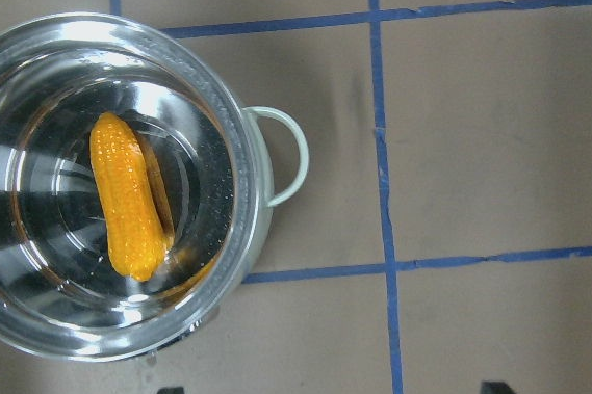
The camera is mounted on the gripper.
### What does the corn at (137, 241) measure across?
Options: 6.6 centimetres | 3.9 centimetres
3.9 centimetres

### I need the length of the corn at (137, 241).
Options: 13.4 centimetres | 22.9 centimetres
13.4 centimetres

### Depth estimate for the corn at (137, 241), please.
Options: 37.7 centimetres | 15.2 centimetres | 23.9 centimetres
37.7 centimetres

